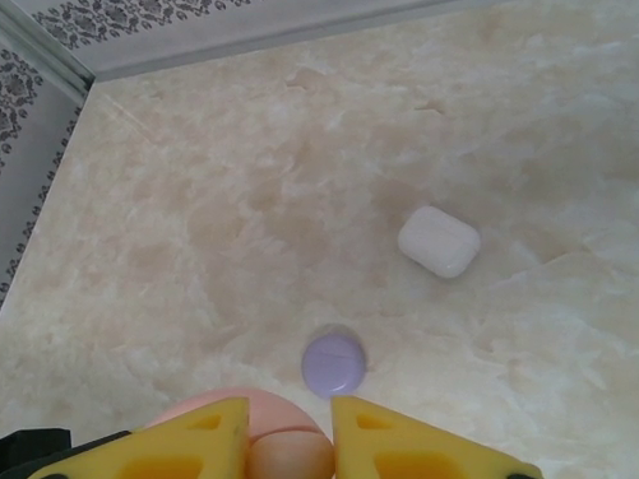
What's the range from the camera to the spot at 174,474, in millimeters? Approximately 71 millimeters.
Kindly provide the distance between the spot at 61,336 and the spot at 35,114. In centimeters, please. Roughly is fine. Approximately 37 centimeters.
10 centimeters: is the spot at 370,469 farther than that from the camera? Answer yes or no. No.
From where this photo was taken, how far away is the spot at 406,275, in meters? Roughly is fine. Approximately 0.41 meters.
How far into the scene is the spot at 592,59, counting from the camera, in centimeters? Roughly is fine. Approximately 42 centimeters.
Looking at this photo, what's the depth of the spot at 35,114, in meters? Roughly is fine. Approximately 0.71 meters.
